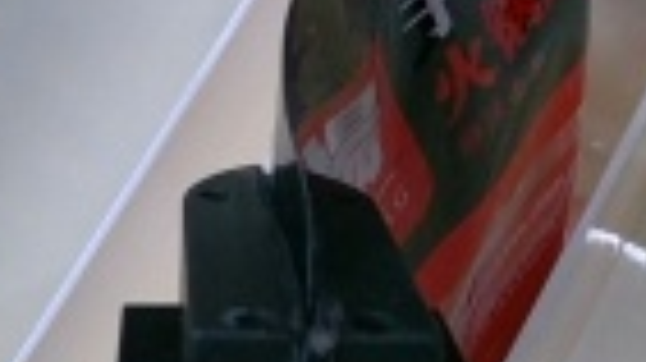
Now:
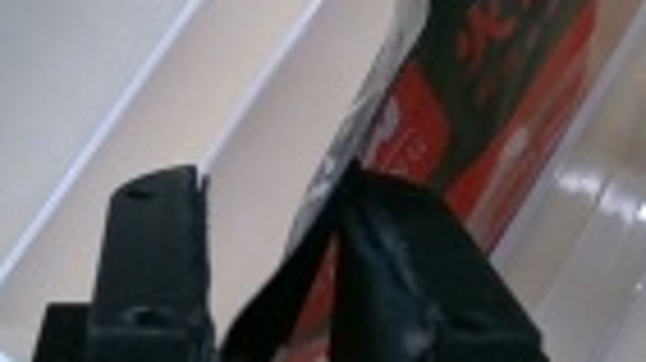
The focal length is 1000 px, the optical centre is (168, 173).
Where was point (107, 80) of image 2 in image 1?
[99, 176]
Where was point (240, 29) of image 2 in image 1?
[234, 121]
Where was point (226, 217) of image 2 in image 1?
hidden
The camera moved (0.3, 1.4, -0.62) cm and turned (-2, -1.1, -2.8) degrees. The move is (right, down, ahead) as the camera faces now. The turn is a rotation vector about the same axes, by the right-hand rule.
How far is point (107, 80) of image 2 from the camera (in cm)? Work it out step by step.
Same point in image 1: (99, 176)
Lens distortion: small
Without the rotation = (99, 176) rotated by (2, 1.1, 2.8) degrees = (119, 138)
Shift in y = 138 - 80 = 58 px
Pixels from centre = 138 - 173 = -35 px
Depth = (focal length · move down - pixels from centre · move ahead) / shift = (1000 · 1.4 - (-35) · (-0.62)) / 58 = (1400 - 21.7) / 58 = 1378.3 / 58 = 23.8 cm
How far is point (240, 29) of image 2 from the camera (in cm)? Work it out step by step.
Same point in image 1: (234, 121)
Lens distortion: small
Without the rotation = (234, 121) rotated by (2, 1.1, 2.8) degrees = (257, 90)
Shift in y = 90 - 29 = 61 px
Pixels from centre = 90 - 173 = -83 px
Depth = (focal length · move down - pixels from centre · move ahead) / shift = (1000 · 1.4 - (-83) · (-0.62)) / 61 = (1400 - 51.46) / 61 = 1348.54 / 61 = 22.1 cm
